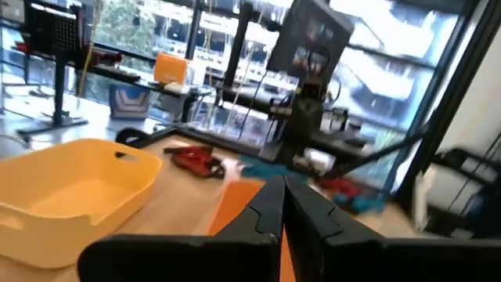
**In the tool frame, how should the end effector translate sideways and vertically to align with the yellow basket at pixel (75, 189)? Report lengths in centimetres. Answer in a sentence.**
Move 29.5 centimetres to the left and 15.0 centimetres down.

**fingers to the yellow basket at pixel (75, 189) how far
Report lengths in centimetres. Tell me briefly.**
41.7 centimetres from the fingertips.

